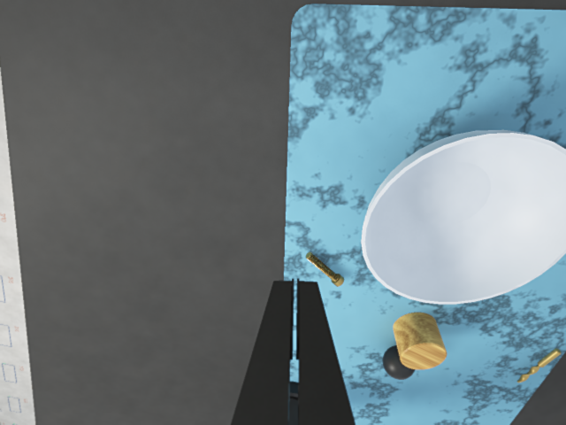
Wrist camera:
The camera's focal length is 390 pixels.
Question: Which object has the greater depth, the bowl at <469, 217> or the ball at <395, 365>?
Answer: The ball is the more distant one.

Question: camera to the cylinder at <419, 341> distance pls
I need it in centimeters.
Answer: The cylinder at <419, 341> sits about 42.7 cm away.

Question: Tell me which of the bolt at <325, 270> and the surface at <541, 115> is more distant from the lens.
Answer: I think the bolt at <325, 270>.

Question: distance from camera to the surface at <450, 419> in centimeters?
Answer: Roughly 60.8 cm from the viewpoint.

